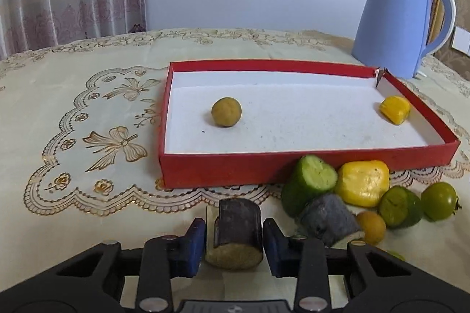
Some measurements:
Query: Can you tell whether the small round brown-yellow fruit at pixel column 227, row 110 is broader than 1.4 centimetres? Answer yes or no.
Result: yes
